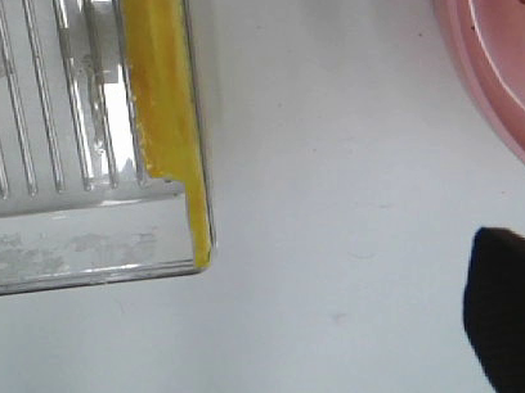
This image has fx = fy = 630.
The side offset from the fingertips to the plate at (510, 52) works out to 11.5 cm right.
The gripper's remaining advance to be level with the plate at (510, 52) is 13.1 cm.
